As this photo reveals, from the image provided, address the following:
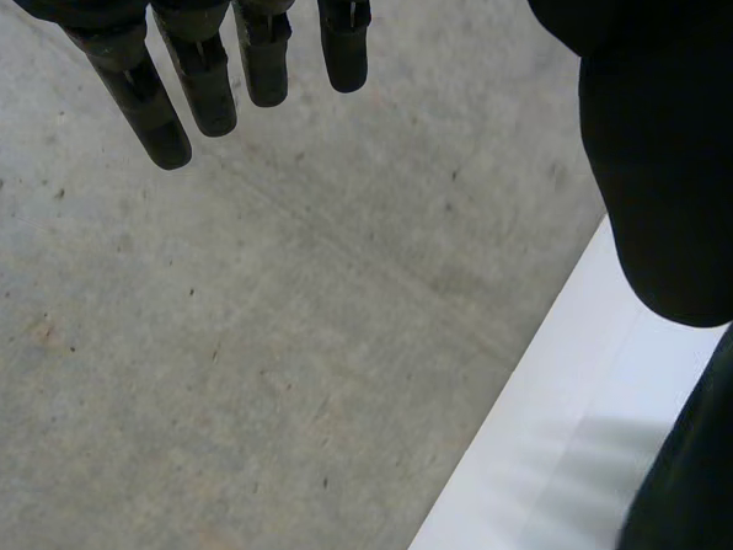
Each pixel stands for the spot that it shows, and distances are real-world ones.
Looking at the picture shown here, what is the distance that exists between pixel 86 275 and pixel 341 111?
319 millimetres

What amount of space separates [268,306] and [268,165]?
155mm

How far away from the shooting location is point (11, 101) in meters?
0.503

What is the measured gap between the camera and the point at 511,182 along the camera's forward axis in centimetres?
55.1

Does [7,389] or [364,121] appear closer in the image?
[7,389]

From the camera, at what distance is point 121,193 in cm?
49.7

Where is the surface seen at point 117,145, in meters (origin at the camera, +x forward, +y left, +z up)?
(0.507, 0.265, 0.137)

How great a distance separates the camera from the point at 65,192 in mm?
490

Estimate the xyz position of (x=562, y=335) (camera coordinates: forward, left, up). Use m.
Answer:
(0.450, -0.182, -0.056)

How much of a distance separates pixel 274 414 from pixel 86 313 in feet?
0.690

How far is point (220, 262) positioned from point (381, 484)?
27.3 cm

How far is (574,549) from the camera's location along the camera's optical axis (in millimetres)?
252

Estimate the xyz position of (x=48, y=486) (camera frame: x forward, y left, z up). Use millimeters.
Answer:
(434, 291, -194)

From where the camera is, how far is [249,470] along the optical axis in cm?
45.7

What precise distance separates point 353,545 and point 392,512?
0.048 meters

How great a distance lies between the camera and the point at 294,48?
0.555m

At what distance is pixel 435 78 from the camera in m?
0.568

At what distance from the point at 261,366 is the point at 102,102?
33.2 cm

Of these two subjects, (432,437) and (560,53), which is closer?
(432,437)

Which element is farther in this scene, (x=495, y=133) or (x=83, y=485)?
(x=495, y=133)

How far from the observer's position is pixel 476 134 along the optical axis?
0.559m
